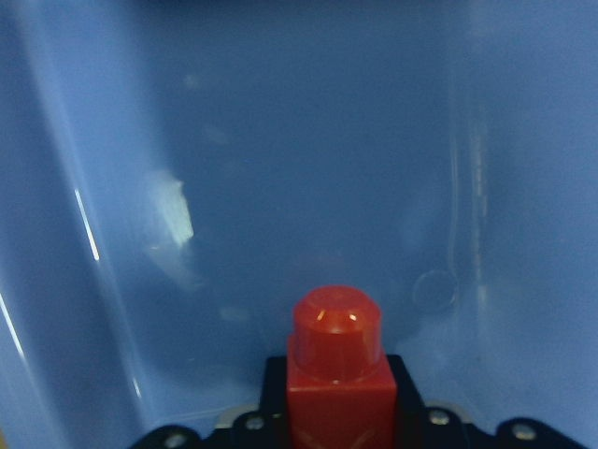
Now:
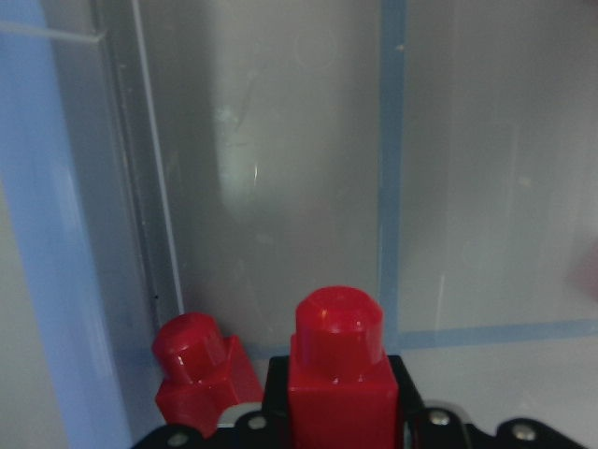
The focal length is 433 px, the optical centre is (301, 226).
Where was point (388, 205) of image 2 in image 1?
out of view
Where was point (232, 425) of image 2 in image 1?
on the gripper
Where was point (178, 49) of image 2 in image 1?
out of view
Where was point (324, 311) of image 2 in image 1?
moved
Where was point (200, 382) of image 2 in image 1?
out of view
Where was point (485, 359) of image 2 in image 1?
out of view
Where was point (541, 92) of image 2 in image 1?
out of view
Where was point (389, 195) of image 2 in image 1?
out of view
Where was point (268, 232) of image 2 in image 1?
out of view
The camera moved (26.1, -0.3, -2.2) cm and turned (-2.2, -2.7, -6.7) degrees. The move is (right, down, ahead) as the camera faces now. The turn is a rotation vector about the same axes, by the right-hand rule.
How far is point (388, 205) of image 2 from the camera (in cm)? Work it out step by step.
In image 1: out of view, so can't triangulate
Depth by eye ≈ 18.9 cm
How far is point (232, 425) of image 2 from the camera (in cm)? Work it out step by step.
In image 1: it moves with the camera, so can't triangulate
Depth by eye ≈ 10.8 cm
